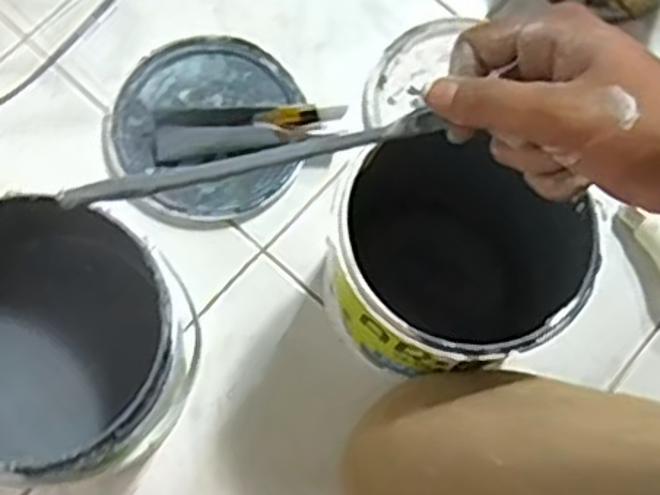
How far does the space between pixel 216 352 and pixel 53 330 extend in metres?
0.165

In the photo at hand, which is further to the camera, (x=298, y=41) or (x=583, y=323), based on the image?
(x=298, y=41)

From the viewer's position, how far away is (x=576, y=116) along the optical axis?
38.2 centimetres

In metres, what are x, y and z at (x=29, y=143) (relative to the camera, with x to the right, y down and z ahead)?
(-0.277, -0.096, 0.811)

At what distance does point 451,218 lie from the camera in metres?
0.788

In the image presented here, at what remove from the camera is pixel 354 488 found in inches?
24.91

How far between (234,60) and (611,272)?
40.2cm

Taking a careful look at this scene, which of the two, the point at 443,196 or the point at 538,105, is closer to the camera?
the point at 538,105

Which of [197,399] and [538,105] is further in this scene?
[197,399]

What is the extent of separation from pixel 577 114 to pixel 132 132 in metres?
0.524

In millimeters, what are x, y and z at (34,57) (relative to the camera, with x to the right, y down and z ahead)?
(-283, -182, 842)

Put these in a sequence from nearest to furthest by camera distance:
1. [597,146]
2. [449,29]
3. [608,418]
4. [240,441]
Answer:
[597,146] → [608,418] → [240,441] → [449,29]

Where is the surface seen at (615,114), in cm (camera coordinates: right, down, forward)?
(12.1, -5.7, 37.9)

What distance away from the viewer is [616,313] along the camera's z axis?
31.17 inches

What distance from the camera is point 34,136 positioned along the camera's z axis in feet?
2.674

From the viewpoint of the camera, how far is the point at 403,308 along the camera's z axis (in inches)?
31.38

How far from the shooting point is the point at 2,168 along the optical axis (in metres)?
0.797

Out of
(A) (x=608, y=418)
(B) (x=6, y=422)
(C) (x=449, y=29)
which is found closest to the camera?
(A) (x=608, y=418)

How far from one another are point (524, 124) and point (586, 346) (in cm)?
43.6

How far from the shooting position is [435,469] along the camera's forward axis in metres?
0.582

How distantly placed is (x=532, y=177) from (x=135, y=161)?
0.451 metres

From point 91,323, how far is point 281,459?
0.689 ft

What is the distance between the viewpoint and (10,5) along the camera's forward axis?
2.817 feet
